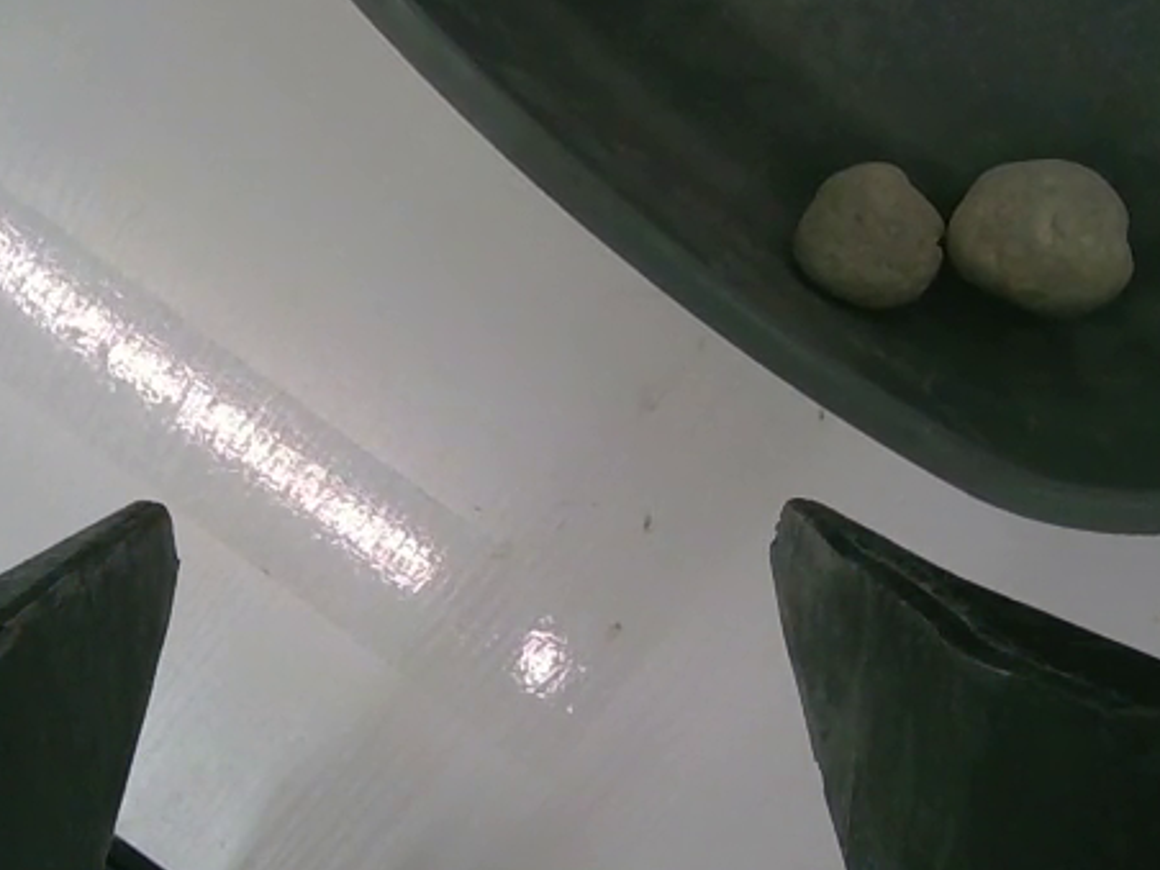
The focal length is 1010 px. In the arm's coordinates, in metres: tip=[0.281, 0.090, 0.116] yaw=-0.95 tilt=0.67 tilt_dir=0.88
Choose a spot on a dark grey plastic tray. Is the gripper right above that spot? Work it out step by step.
Dark grey plastic tray: at (694, 1)
Spot straight below the gripper: (556, 370)
Gap right in the picture ≈ 0.029 m
Gap up in the picture ≈ 0.085 m
Picture right, in the arm's axes = (cos(yaw), sin(yaw)) = (cos(-0.95), sin(-0.95)) = (0.582, -0.813)
Picture up, in the arm's axes = (-sin(yaw), cos(yaw)) = (0.813, 0.582)
Move = gap right × picture right + gap up × picture up = 0.029 × (0.582, -0.813) + 0.085 × (0.813, 0.582) = (0.086, 0.026) m
Target = tip + move = (0.281, 0.090) + (0.086, 0.026) = (0.367, 0.116) m
Length of the move = √(0.086² + 0.026²) = 0.090 m
Lined up (within 0.02 m)? 0.090 ≥ 0.02, so no
